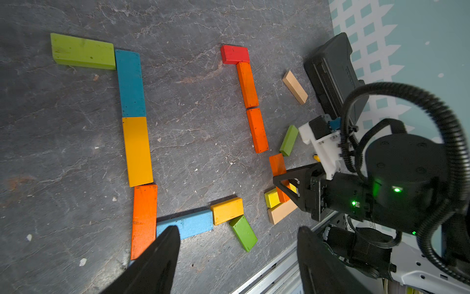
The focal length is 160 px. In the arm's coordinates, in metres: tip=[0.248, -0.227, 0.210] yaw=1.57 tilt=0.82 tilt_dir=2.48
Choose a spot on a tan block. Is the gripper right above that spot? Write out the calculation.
Tan block: pixel (295, 87)
Where the gripper would land: (169, 193)
Offset right in the image: about 0.298 m
Offset up in the image: about 0.233 m
Image right, in the arm's axes = (cos(yaw), sin(yaw)) = (cos(1.57), sin(1.57)) = (0.001, 1.000)
Image up, in the arm's axes = (-sin(yaw), cos(yaw)) = (-1.000, 0.001)
Move = offset right * image right + offset up * image up = 0.298 * (0.001, 1.000) + 0.233 * (-1.000, 0.001) = (-0.233, 0.298) m
New position = tip + move = (0.248, -0.227) + (-0.233, 0.298) = (0.015, 0.071) m
Length of the move = sqrt((-0.233)^2 + 0.298^2) = 0.378 m
Lined up (within 0.02 m)? 0.378 >= 0.02, so no
